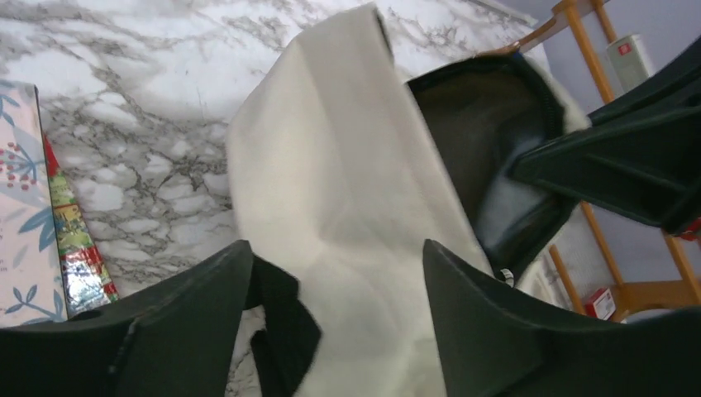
1. Distance of the floral-covered book at pixel [32, 301] from the lens? Round it.
8 in
2. Does reaching the floral-covered book at pixel [32, 301] mean moving the hand left or right?
left
